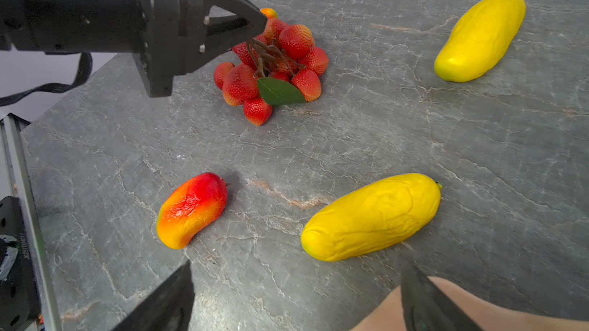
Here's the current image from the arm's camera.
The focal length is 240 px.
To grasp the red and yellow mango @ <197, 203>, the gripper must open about 0.047m.
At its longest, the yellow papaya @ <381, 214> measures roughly 0.121m.
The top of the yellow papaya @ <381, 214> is 0.047m above the table.
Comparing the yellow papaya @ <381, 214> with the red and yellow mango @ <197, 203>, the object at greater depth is the red and yellow mango.
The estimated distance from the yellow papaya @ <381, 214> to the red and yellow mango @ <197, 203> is 0.172m.
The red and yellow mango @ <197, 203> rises 0.045m from the table.
